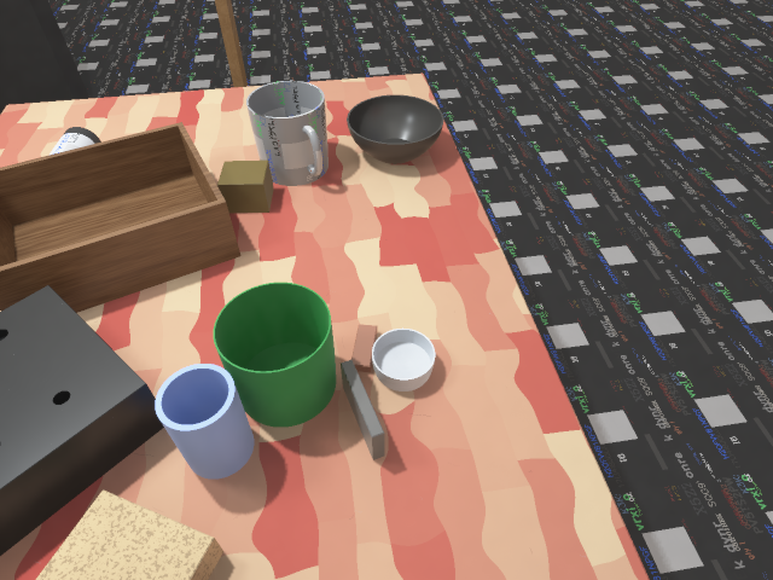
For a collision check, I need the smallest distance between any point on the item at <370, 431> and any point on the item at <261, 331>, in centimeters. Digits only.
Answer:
0.5
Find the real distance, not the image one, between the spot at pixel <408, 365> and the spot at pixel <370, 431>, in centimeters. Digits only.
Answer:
9.8
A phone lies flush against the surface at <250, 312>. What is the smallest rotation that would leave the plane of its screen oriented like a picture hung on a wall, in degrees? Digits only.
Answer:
1
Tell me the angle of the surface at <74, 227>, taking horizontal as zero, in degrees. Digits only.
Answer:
0
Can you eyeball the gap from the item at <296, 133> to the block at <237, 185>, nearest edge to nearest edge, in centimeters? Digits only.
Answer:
0.9
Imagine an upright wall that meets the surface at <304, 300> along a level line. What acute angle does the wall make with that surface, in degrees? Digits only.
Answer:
0
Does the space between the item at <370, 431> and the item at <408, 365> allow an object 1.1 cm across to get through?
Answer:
Yes.
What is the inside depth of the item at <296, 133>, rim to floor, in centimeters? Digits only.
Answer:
9.4
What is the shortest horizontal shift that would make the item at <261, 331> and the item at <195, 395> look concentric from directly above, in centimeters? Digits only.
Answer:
7.9
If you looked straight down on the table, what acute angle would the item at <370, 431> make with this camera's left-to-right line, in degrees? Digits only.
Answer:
68
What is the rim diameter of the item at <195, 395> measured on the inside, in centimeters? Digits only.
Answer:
4.7
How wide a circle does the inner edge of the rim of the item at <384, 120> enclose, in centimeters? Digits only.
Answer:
12.4
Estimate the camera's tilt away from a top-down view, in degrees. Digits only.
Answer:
43
